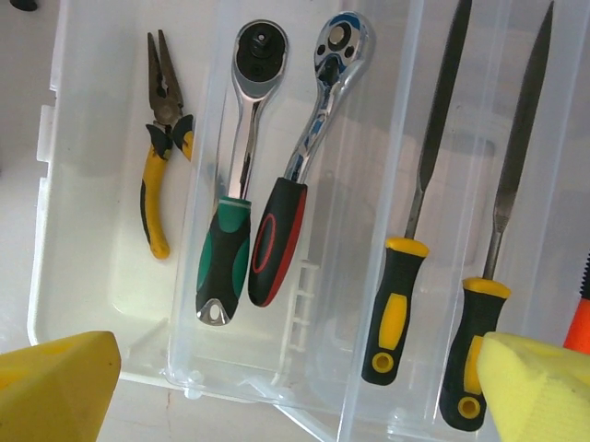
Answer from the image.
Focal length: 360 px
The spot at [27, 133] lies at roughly 276 mm from the camera.
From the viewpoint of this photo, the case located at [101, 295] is 274 mm away.
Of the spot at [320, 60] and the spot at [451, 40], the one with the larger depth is the spot at [320, 60].
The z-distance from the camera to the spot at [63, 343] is 84 mm.
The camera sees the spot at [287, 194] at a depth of 173 mm.
